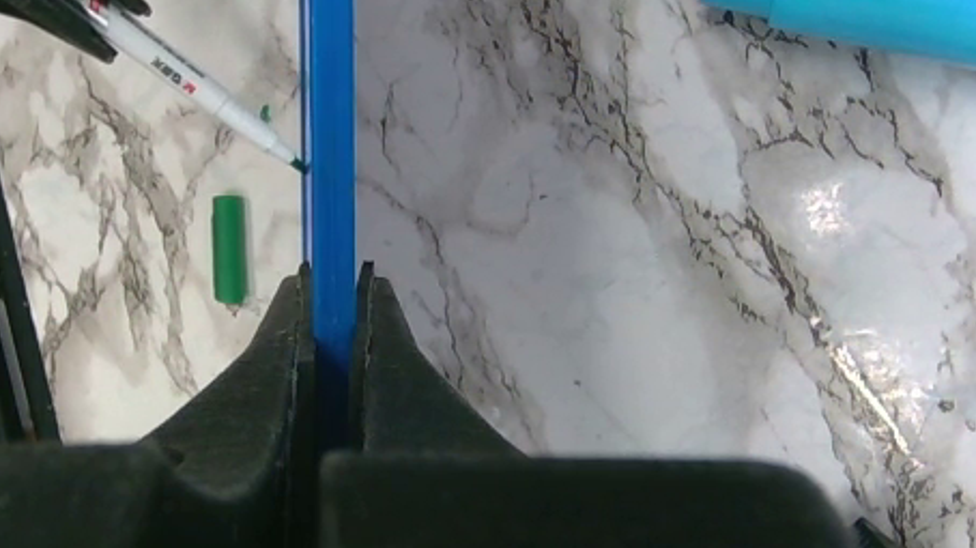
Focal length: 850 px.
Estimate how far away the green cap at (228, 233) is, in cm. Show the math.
Actual size ~ 4.2 cm
Endpoints: (227, 196), (231, 303)
Apparent size = sqrt((231 - 227)**2 + (303 - 196)**2) = 107 px
Depth = focal length * actual size / apparent size = 850 * 4.2 / 107 = 33.4 cm
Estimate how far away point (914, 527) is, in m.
0.250
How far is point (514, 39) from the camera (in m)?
0.287
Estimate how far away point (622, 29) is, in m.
0.273
